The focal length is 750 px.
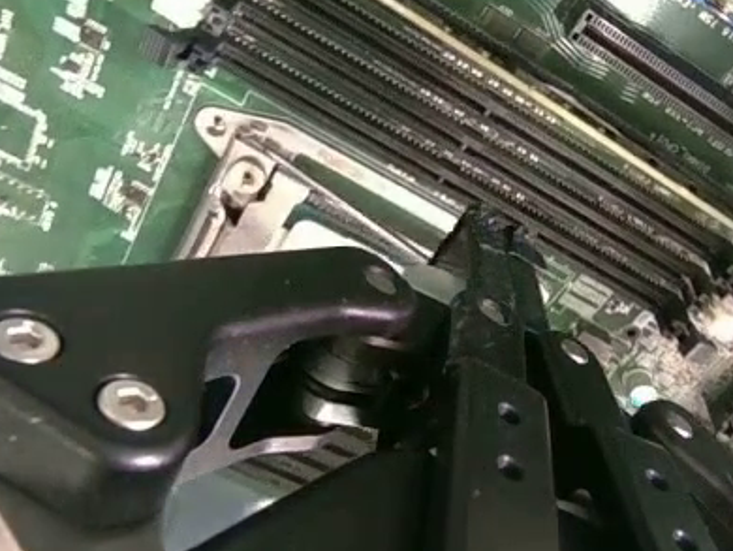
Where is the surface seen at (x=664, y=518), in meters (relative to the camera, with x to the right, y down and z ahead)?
(0.033, 0.027, 0.080)

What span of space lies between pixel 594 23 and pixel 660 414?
0.084 metres

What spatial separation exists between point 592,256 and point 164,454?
144 mm

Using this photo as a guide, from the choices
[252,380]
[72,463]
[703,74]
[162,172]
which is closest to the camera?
[72,463]

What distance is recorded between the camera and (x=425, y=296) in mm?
122

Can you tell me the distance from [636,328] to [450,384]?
13.0 centimetres

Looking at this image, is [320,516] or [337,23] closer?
[320,516]

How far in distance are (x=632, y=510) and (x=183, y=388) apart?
5.1 cm

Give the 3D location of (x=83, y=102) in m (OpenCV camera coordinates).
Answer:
(-0.068, -0.042, 0.189)

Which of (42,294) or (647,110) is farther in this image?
(647,110)

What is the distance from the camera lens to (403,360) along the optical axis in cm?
11.1

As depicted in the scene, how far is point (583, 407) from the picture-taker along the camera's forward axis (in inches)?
4.15

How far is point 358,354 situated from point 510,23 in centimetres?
9.4

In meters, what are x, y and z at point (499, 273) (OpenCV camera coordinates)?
(0.024, 0.000, 0.132)

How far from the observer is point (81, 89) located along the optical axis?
0.613 feet

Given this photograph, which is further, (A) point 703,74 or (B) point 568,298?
(B) point 568,298

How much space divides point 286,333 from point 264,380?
0.015m

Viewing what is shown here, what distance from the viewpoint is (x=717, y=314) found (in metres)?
0.180

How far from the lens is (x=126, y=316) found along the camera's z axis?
82mm

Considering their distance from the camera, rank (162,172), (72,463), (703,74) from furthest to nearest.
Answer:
(162,172), (703,74), (72,463)

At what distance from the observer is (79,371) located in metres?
0.073

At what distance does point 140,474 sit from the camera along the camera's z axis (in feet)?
0.222

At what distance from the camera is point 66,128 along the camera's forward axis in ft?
0.634
